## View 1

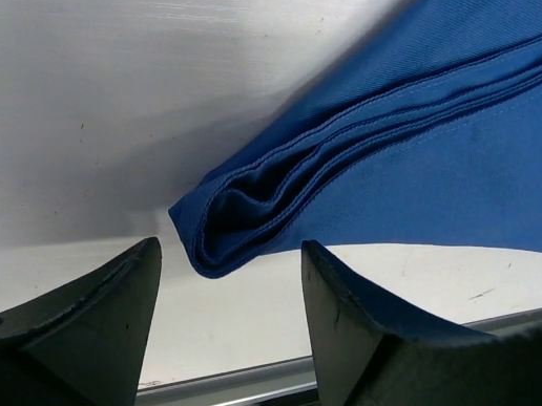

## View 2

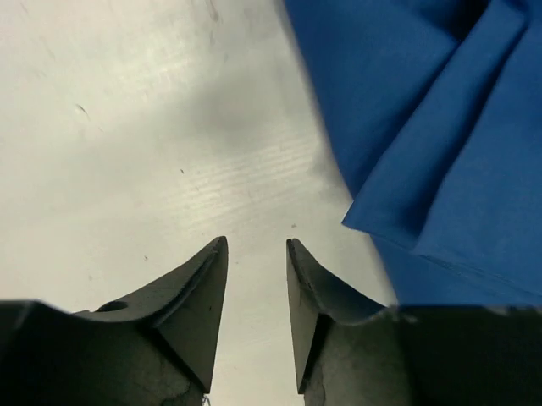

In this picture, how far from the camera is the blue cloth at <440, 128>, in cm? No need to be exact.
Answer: The camera sees the blue cloth at <440, 128> at a depth of 18 centimetres.
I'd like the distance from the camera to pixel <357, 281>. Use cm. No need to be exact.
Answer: Along the camera's viewing axis, pixel <357, 281> is 28 centimetres out.
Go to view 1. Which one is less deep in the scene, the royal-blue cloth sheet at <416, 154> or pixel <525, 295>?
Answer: Between the royal-blue cloth sheet at <416, 154> and pixel <525, 295>, the one that comes first in depth is the royal-blue cloth sheet at <416, 154>.
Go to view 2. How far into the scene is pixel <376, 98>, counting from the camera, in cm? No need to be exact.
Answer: The depth of pixel <376, 98> is 18 centimetres.
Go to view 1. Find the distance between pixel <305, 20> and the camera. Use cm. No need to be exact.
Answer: The camera sees pixel <305, 20> at a depth of 12 centimetres.
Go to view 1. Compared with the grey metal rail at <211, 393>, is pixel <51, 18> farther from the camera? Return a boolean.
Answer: False
